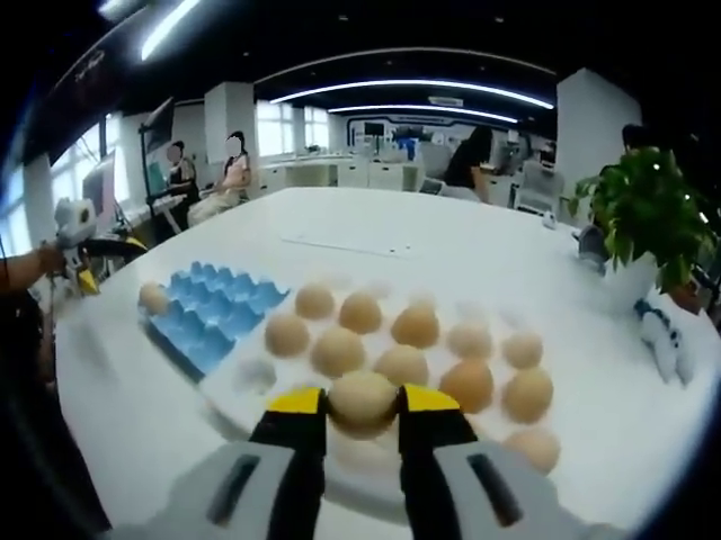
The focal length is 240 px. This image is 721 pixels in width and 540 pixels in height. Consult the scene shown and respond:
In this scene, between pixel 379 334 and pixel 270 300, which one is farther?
pixel 270 300

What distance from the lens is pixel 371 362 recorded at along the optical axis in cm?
17.8

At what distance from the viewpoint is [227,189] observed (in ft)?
6.278

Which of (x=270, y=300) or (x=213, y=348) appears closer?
(x=213, y=348)

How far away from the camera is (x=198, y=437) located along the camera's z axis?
13.0 centimetres

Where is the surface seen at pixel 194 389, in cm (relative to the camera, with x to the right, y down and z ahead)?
(-16.9, 11.2, 17.1)

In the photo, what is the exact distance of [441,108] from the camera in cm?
490.9

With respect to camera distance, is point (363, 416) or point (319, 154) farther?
point (319, 154)

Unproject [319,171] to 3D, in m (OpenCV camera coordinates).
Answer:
(-0.709, -1.708, 3.485)

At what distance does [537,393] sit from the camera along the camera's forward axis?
0.117 metres

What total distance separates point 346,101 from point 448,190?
5645mm

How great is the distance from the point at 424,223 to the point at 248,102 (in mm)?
4720

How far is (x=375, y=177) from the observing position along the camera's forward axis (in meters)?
2.491

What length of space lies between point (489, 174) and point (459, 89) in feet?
13.317

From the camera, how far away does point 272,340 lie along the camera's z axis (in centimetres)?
18.9

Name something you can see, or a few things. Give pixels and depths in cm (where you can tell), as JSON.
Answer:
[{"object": "blue egg tray", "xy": [208, 309], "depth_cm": 24.1}, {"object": "tan egg", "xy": [363, 394], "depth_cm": 10.0}, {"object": "potted plant", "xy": [648, 214]}, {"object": "white tray", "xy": [254, 377], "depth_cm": 16.2}]

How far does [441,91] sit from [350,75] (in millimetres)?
2241

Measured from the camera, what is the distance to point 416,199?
0.809 m
